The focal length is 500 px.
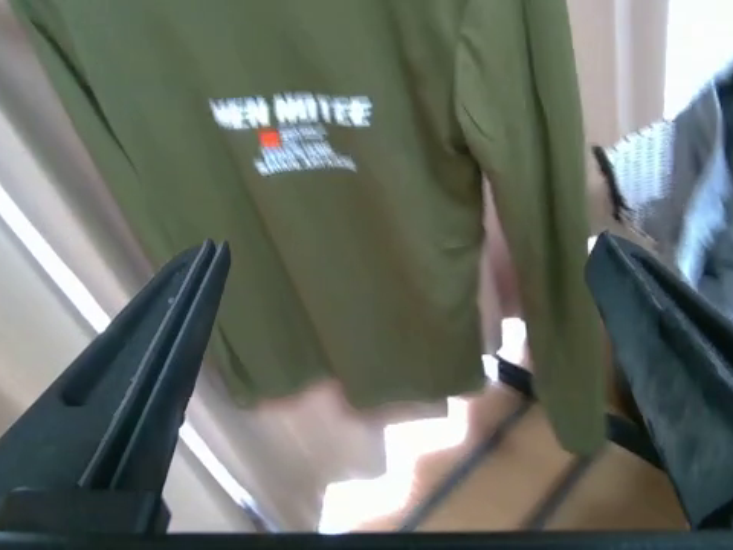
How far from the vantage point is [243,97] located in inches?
16.45

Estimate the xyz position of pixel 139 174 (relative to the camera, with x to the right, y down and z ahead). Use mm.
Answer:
(-221, -98, 487)

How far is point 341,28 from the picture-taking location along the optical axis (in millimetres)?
364

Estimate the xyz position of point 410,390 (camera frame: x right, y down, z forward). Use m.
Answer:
(0.052, 0.138, 0.606)

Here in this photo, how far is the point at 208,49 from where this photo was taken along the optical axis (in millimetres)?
398

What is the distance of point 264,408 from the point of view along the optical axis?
0.760 metres

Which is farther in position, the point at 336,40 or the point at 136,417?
the point at 336,40

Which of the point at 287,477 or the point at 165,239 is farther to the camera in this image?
the point at 287,477

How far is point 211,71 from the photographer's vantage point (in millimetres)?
409

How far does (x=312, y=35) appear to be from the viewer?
1.223 ft

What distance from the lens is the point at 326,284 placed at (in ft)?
1.710

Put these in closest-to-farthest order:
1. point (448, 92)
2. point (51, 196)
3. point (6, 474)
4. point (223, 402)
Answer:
point (6, 474), point (448, 92), point (51, 196), point (223, 402)

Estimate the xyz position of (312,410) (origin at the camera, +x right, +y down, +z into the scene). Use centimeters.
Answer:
(-9.0, 22.1, 82.5)

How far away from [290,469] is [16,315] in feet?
1.576

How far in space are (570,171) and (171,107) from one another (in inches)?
13.26

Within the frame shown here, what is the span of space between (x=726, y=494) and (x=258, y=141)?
412 mm

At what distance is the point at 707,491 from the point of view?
4.24 inches

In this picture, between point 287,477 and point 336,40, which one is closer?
point 336,40

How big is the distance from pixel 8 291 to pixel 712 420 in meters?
0.562

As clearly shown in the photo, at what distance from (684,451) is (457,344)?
43.6 centimetres

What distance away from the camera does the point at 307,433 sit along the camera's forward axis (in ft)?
2.761

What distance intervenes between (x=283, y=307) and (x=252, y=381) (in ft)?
0.457

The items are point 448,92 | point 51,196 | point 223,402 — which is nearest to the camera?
point 448,92
